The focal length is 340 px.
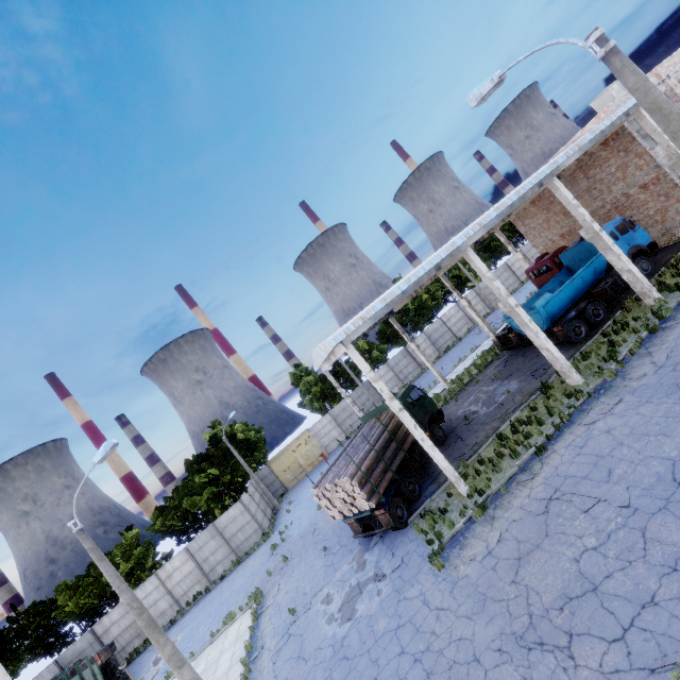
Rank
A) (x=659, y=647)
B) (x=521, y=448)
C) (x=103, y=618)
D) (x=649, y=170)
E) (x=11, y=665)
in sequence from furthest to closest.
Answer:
(x=11, y=665)
(x=103, y=618)
(x=649, y=170)
(x=521, y=448)
(x=659, y=647)

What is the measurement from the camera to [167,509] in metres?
32.2

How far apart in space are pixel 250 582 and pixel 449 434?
1618 centimetres

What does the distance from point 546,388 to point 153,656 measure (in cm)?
3041

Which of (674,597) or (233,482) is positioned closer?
(674,597)

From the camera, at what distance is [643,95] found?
18.6 ft

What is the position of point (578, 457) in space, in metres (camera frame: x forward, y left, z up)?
(11.19, -7.85, -3.86)

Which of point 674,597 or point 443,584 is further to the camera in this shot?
point 443,584

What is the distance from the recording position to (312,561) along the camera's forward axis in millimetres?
18359

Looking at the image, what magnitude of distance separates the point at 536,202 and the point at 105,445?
3111 centimetres

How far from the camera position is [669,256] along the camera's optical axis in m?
19.6

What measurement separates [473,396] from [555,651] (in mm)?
16369

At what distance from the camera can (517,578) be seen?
8.99m

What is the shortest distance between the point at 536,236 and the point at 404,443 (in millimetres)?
22297

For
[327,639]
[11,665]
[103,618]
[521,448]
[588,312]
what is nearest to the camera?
[327,639]

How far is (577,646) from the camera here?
6.80 meters

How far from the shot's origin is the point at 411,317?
141 ft

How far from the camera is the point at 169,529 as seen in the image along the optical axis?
30938 mm

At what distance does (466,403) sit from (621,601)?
15.7m

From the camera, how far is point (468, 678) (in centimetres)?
774

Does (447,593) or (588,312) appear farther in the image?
(588,312)

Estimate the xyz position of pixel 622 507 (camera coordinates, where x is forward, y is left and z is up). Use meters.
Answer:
(8.65, -7.18, -4.26)

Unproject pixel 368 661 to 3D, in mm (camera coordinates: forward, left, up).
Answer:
(10109, -837, -9557)
